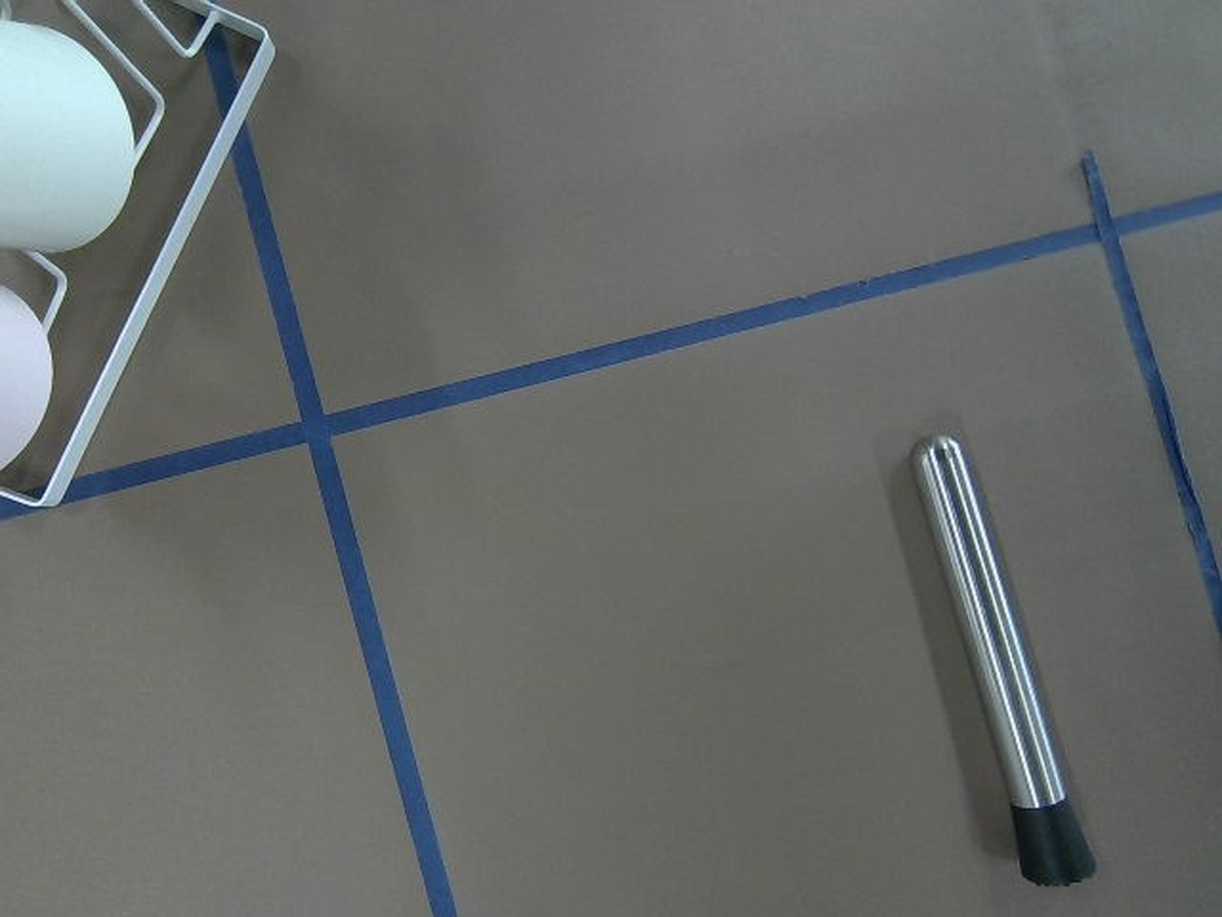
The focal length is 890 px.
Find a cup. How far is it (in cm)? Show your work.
Location: (65, 123)
Edge pixels: (67, 37), (67, 249)
Size in the image = 249 − 37 = 212 px
Actual size ≈ 6.9 cm
Depth = focal length × actual size ÷ size in the image = 890 × 6.9 ÷ 212 = 29.0 cm
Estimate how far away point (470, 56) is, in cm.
41.3
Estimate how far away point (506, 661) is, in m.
0.395
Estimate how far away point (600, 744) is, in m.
0.398
